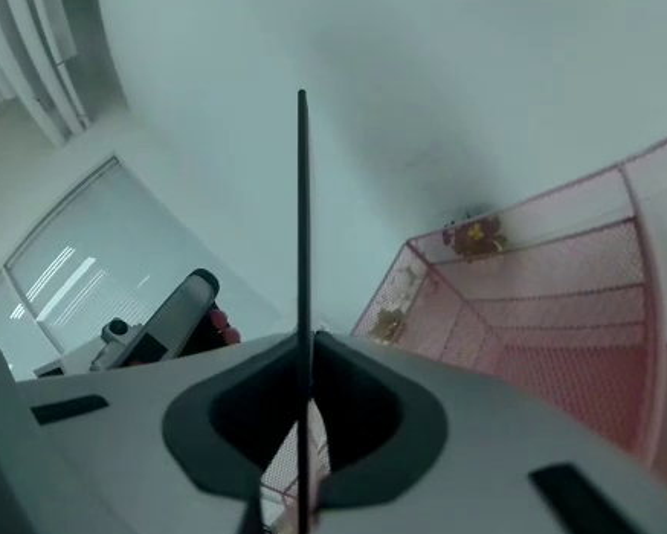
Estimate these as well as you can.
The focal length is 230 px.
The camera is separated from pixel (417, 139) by 35.6 cm.
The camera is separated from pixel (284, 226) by 83.7 cm.
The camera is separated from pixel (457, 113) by 28.8 cm.
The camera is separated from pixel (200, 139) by 72.2 cm.
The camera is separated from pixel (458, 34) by 19.2 cm.
